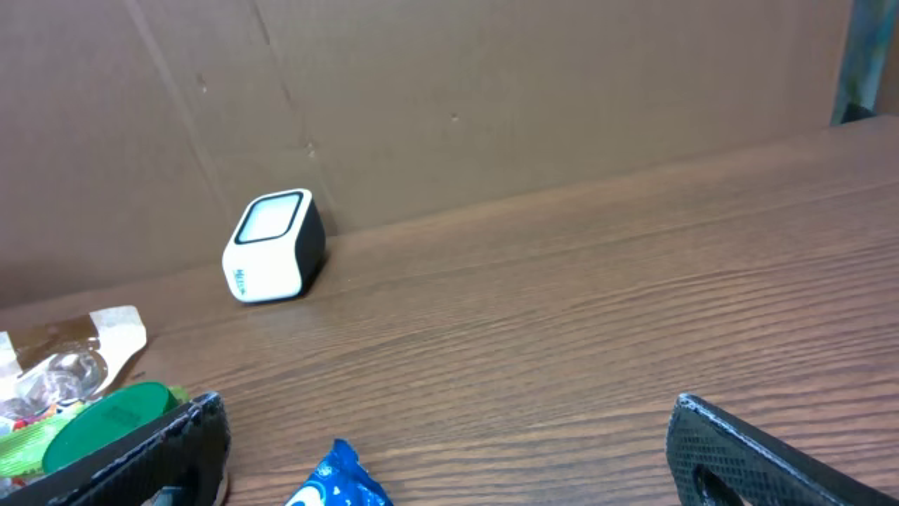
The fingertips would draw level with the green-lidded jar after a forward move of 13.3 cm.
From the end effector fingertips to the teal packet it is 18.6 cm.
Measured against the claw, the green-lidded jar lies left.
